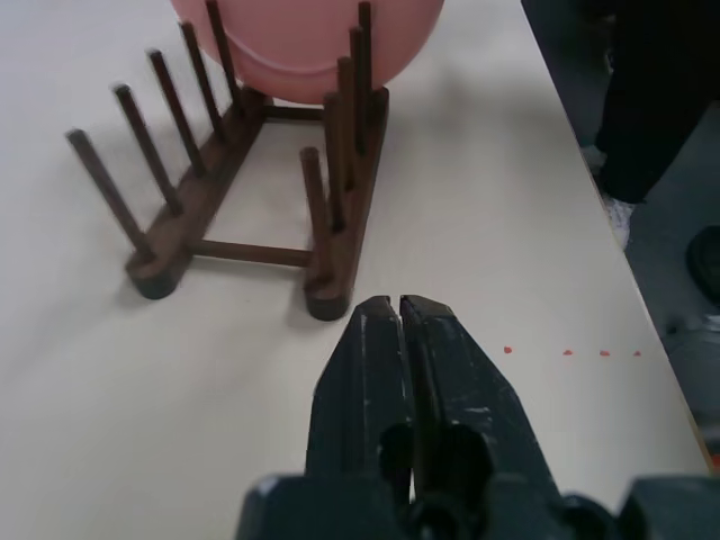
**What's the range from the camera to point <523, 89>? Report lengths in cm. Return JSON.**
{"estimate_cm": 35.1}

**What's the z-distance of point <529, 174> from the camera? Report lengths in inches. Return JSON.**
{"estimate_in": 11.3}

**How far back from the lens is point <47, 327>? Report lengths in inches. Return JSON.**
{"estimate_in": 8.7}

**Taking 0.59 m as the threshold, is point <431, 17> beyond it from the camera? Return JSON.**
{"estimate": false}

